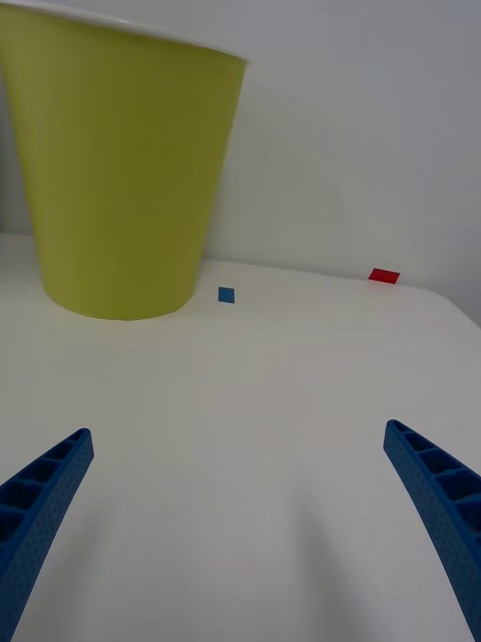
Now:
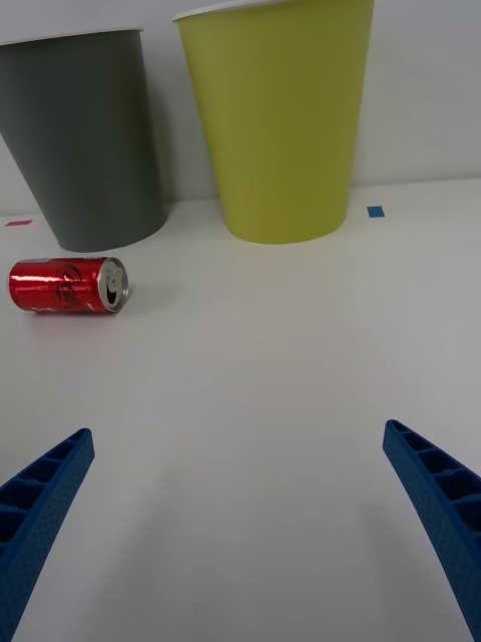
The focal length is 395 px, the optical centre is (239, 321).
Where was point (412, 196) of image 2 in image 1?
[268, 283]
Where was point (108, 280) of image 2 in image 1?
out of view
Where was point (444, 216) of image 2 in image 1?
[294, 314]
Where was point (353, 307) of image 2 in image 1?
[163, 432]
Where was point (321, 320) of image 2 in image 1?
[114, 450]
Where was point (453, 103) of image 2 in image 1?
[317, 200]
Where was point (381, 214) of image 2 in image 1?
[232, 299]
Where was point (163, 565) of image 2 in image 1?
out of view
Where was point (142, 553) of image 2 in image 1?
out of view
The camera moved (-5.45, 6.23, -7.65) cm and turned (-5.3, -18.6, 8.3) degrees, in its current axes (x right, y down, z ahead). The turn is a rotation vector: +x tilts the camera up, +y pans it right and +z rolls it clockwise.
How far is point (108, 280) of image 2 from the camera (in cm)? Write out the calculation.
Match in image 1: out of view, so can't triangulate
Estimated depth ~ 37.1 cm
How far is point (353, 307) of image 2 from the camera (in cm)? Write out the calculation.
Match in image 1: (163, 432)
Lens distortion: small
With the camera's turn undone = (163, 432) rotated by (5.3, 18.6, -8.3) degrees = (306, 393)
Disparity in y = 393 - 307 = 86 px
Pixels from centre = 393 - 321 = 72 px
Depth = (focal length * move down - pixels from centre * move ahead) / disparity = (395 * 6.23 - 72 * (-7.65)) / 86 = (2460.85 - (-550.8)) / 86 = 3011.65 / 86 = 35.0 cm
